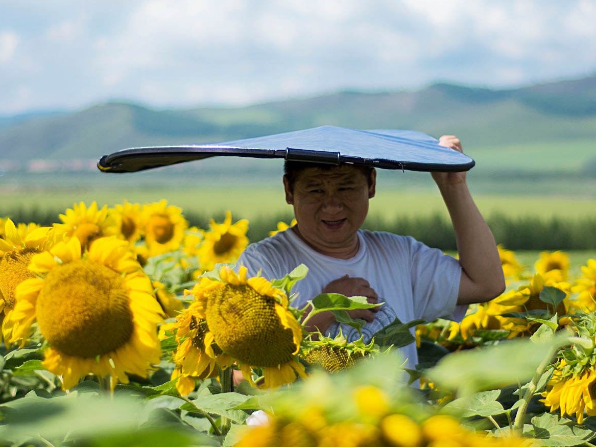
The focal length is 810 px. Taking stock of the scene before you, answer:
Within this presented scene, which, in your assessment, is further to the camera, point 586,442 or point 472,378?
point 586,442

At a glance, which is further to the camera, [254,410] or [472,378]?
[254,410]

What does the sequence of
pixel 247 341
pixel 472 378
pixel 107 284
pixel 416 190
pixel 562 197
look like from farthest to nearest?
pixel 562 197, pixel 416 190, pixel 247 341, pixel 107 284, pixel 472 378

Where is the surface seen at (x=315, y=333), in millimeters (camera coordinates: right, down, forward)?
(51, 307, 2280)

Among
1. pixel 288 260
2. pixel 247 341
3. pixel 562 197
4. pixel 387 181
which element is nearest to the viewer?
pixel 247 341

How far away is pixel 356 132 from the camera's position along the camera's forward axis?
314 centimetres

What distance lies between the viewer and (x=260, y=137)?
313 centimetres

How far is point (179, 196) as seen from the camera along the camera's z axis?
45.9 feet

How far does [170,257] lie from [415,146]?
2165 mm

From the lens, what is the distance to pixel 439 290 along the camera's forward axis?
3.53 meters

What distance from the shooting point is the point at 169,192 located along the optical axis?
1963 centimetres

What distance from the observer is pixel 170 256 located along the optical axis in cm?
477

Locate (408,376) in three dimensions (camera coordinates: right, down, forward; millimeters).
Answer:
(268, 369, 1968)

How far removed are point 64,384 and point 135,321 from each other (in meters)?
0.17

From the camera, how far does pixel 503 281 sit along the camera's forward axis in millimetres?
3511

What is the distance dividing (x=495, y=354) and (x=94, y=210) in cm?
374

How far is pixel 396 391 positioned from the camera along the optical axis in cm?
91

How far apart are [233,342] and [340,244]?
66.9 inches

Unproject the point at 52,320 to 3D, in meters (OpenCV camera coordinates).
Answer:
(-0.44, 0.18, 1.49)

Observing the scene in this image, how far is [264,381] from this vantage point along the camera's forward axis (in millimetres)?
1966

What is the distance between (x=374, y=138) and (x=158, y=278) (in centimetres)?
156

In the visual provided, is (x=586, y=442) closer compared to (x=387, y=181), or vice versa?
(x=586, y=442)

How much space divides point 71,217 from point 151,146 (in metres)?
1.59
